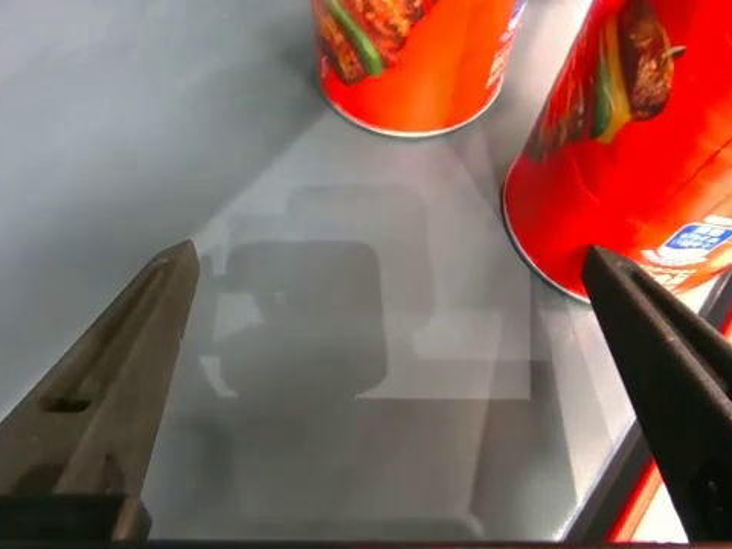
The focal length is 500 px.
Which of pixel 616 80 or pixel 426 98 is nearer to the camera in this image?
pixel 616 80

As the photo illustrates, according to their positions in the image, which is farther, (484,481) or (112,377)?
(484,481)

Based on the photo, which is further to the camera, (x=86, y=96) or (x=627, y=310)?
(x=86, y=96)

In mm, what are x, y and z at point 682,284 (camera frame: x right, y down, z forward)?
(83, 3, 134)

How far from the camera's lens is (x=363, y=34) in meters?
0.143

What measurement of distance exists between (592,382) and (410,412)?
5.0 centimetres

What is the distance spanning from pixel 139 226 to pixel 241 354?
2.29 inches

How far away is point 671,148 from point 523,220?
52mm

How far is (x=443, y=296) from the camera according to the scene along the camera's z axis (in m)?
0.148

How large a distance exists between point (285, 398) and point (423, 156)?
9.2 cm

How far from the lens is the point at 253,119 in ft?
0.594

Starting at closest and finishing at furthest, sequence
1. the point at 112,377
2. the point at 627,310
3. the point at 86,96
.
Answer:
the point at 112,377 → the point at 627,310 → the point at 86,96

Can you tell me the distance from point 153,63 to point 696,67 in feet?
0.602

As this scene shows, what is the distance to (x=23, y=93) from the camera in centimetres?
19.0

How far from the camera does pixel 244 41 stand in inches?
7.85

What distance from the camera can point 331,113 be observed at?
18.1 centimetres

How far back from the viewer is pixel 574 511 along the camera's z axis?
0.399 ft

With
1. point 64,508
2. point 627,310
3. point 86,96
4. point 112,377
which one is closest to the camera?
point 64,508

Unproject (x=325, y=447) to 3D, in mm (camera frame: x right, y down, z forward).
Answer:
(-11, 45, 129)

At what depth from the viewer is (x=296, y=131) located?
178mm

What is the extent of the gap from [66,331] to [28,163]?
0.070 metres

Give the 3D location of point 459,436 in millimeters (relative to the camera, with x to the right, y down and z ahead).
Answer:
(24, 42, 130)

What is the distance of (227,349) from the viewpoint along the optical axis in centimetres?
14.2
